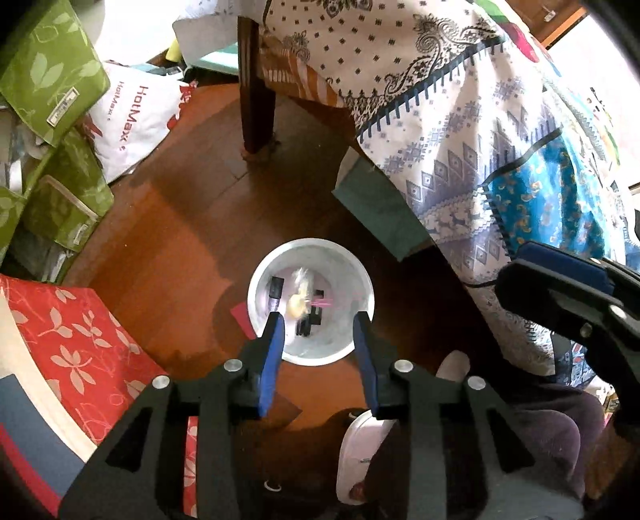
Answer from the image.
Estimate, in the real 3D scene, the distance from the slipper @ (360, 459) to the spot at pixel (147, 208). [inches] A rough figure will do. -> 29 inches
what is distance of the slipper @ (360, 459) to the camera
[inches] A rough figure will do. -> 14 inches
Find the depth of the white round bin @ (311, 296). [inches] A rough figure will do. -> 20 inches
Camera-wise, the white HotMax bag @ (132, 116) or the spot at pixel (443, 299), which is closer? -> the white HotMax bag @ (132, 116)
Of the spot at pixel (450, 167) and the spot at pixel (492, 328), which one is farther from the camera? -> the spot at pixel (492, 328)
